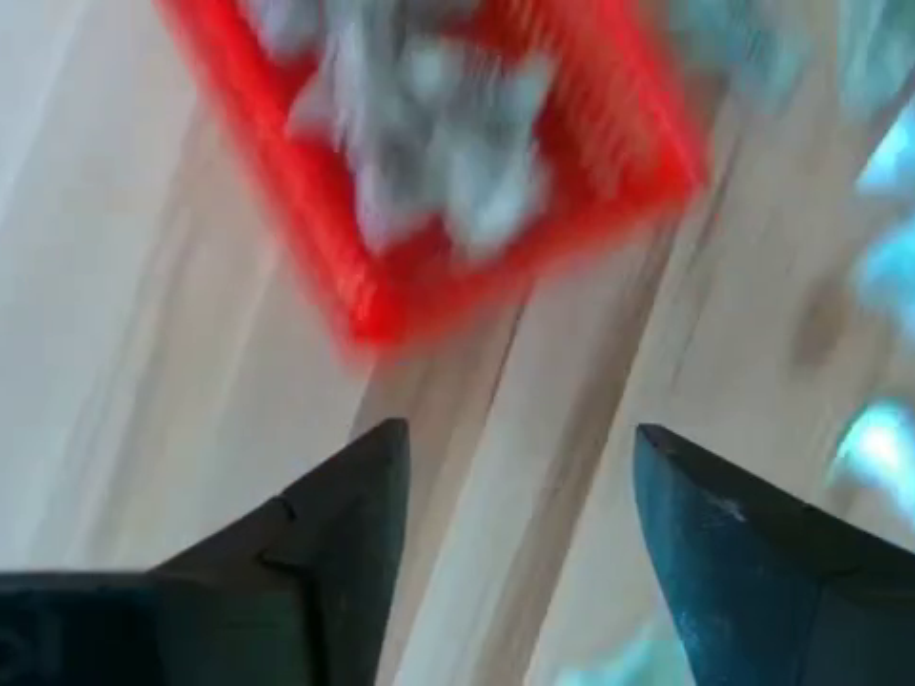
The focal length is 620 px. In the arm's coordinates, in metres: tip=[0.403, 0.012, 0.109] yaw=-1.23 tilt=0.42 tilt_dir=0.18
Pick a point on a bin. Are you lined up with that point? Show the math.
Bin: at (431, 132)
Where the gripper would land: (484, 424)
Offset right in the image ≈ -0.018 m
Offset up in the image ≈ 0.092 m
Image right, in the arm's axes = (cos(yaw), sin(yaw)) = (cos(-1.23), sin(-1.23)) = (0.334, -0.942)
Image up, in the arm's axes = (-sin(yaw), cos(yaw)) = (0.942, 0.334)
Move = offset right × image right + offset up × image up = -0.018 × (0.334, -0.942) + 0.092 × (0.942, 0.334) = (0.081, 0.048) m
New position = tip + move = (0.403, 0.012) + (0.081, 0.048) = (0.484, 0.060) m
Distance to move = √(0.081² + 0.048²) = 0.094 m
Lined up (within 0.02 m)? 0.094 ≥ 0.02, so no
